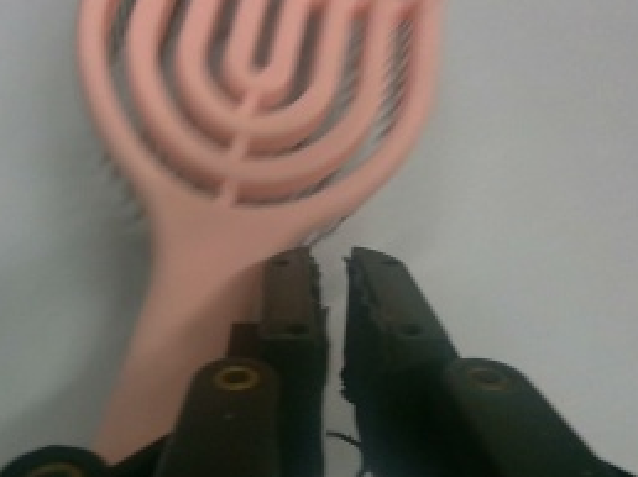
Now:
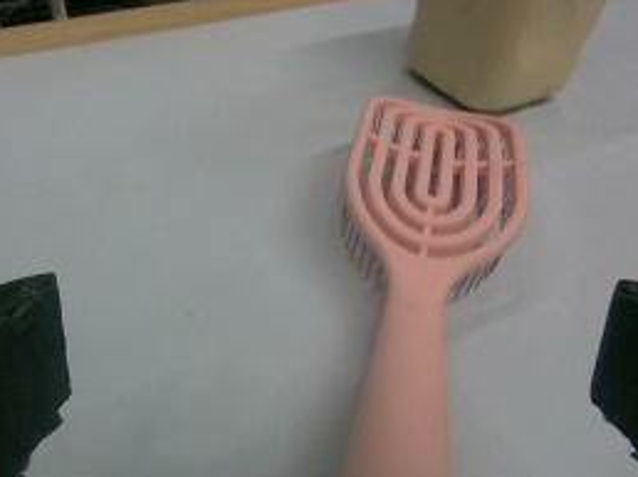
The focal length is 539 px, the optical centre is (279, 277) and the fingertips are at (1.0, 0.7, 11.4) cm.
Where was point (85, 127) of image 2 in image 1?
out of view
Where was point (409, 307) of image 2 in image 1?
[180, 314]
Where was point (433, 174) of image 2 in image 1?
[268, 16]
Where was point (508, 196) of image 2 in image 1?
[400, 69]
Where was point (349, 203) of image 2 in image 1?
[86, 86]
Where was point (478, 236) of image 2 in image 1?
[334, 158]
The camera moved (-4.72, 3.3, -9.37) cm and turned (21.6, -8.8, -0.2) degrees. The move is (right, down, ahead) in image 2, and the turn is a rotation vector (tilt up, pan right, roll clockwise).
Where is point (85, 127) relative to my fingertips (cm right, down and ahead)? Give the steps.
Match in image 1: out of view, so can't triangulate
Estimated depth ≈ 28.8 cm
Right of the camera = (x - centre x) * depth / focal length = (85 - 279) * 28.8 / 539 = -10.4 cm
Down from the camera = (y - centre y) * depth / focal length = (127 - 277) * 28.8 / 539 = -8.0 cm
From the fingertips = (right, down, depth) - fingertips = (-10.4, -8.0, 28.8) - (1.0, 0.7, 11.4) = (-11.4, -8.7, 17.4) cm
Is that point where the fingertips would close? no
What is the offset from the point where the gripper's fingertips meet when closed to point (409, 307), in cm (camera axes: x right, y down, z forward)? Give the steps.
Match in image 1: (180, 314)
Lens distortion: small
Corrected for the turn = (180, 314) rotated by (-21.6, 8.8, 0.2) degrees = (259, 532)
Disparity in y = 532 - 307 = 225 px
Pixels from centre = 532 - 277 = 255 px
Depth = (focal length * move down - pixels from centre * move ahead) / disparity = (539 * 3.3 - 255 * (-9.37)) / 225 = (1778.7 - (-2389.35)) / 225 = 4168.05 / 225 = 18.5 cm
Right of the camera = (x - centre x) * depth / focal length = (409 - 279) * 18.5 / 539 = 4.5 cm
Down from the camera = (y - centre y) * depth / focal length = (307 - 277) * 18.5 / 539 = 1.0 cm
From the fingertips = (right, down, depth) - fingertips = (4.5, 1.0, 18.5) - (1.0, 0.7, 11.4) = (3.5, 0.3, 7.1) cm
Is that point where the fingertips would close? no
